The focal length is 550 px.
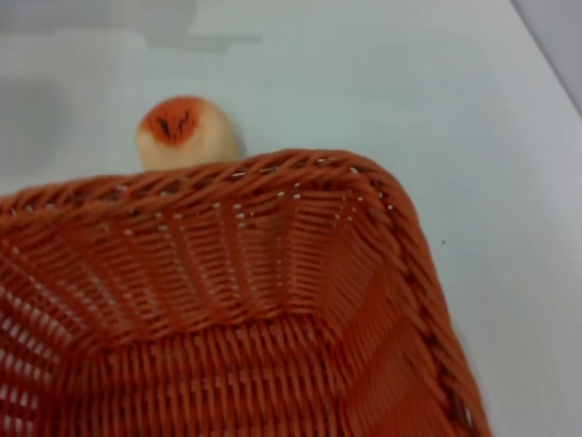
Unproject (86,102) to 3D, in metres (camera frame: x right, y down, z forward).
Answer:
(-0.161, -0.090, 0.426)

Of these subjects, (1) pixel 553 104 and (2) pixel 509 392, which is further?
(1) pixel 553 104

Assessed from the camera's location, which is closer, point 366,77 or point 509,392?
point 509,392

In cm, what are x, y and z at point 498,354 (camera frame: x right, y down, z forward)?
(11.5, 7.7, 31.8)

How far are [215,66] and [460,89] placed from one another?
196mm

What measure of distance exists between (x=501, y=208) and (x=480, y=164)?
38 mm

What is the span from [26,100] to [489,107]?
13.91 inches

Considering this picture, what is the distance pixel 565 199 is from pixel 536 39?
6.22 inches

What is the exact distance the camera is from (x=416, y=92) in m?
0.430

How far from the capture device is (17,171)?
15.32 inches

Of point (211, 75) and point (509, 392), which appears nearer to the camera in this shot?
point (509, 392)

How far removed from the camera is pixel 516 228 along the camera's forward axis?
0.363 metres

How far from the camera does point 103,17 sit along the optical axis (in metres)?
0.480

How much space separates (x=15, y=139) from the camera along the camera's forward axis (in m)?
0.405

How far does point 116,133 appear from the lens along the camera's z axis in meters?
0.409

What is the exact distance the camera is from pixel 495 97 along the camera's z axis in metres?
0.427

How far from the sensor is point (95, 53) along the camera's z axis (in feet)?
1.497

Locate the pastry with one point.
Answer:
[184,130]
